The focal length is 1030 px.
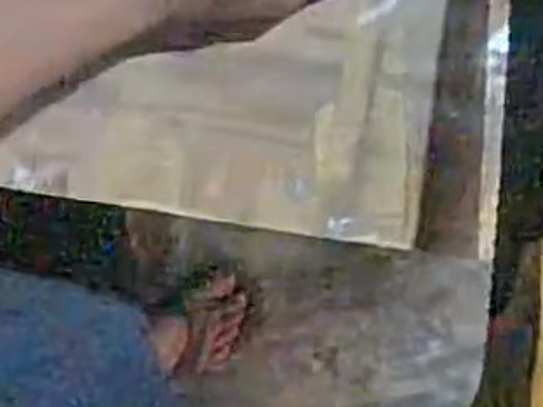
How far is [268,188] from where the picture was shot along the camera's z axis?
47.5 cm

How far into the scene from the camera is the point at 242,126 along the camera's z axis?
0.47 meters

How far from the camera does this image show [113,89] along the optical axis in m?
0.46

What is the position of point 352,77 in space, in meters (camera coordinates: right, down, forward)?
(0.037, -0.059, 0.473)

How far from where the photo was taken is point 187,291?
124.6 centimetres

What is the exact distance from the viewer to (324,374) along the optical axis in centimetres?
131.7

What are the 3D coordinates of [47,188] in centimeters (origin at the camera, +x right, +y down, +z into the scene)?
(-10.1, -0.7, 46.3)

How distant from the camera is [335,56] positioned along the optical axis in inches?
18.53

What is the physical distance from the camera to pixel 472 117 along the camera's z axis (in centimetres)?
49.0

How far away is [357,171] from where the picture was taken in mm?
480

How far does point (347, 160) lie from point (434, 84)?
5.5cm

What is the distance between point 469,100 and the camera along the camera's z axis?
0.49 m

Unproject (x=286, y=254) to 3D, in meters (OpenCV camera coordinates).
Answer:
(0.019, 0.063, 1.298)

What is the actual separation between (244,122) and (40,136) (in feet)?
0.30
